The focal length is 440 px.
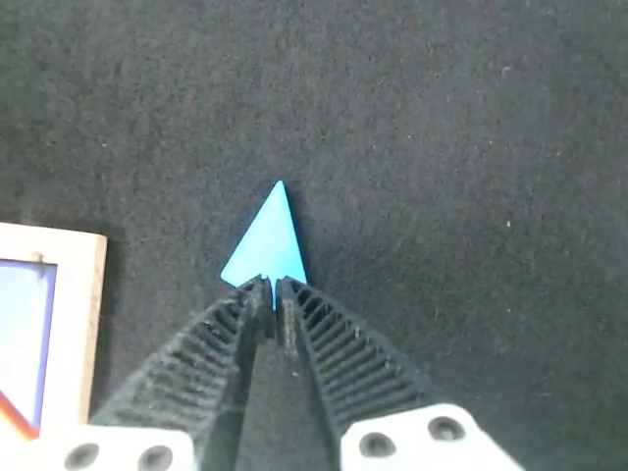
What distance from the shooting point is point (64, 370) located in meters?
0.139

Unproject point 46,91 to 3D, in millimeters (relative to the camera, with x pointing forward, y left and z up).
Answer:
(140, 82, 43)

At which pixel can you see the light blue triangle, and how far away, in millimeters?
(267, 246), 140 millimeters

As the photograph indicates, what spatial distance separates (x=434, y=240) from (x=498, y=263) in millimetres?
23

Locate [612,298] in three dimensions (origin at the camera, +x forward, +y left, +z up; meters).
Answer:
(0.153, -0.104, -0.024)

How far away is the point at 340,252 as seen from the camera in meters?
0.146

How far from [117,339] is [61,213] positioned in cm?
4.3

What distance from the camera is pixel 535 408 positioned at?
5.95 inches

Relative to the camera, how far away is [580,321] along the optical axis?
15.2cm

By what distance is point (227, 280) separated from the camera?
0.461 feet

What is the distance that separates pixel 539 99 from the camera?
151 millimetres

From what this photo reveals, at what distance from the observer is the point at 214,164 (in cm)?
14.3

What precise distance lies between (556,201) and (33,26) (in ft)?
0.585

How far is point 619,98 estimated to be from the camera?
152 mm

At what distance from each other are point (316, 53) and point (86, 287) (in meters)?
0.104
